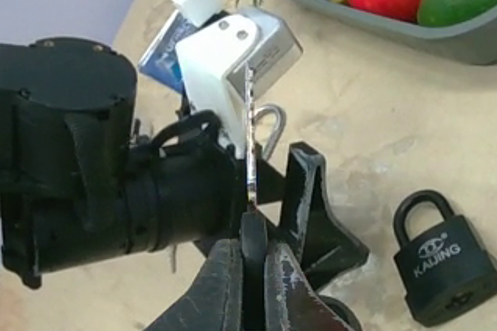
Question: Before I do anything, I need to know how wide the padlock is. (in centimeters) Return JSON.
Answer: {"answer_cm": 5.0}

